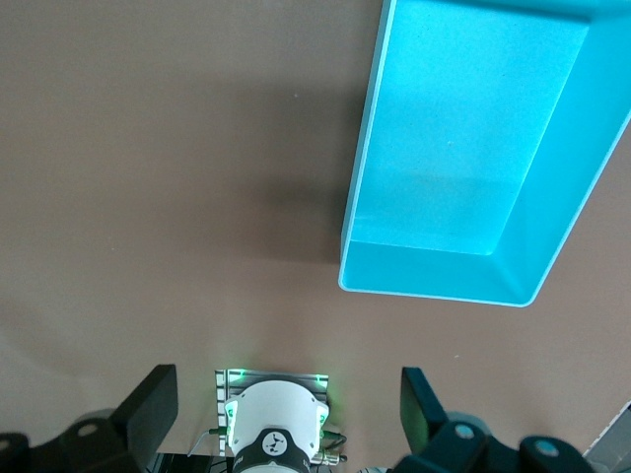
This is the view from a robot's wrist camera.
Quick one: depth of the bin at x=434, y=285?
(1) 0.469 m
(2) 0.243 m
1
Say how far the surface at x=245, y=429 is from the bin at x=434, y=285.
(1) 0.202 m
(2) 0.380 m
2
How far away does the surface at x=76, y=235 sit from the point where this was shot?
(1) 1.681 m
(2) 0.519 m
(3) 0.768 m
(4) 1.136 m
2
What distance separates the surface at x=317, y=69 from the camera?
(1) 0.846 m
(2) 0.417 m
2
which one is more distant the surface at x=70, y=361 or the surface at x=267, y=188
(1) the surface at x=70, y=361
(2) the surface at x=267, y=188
1
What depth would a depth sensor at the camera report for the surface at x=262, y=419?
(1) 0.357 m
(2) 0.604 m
2
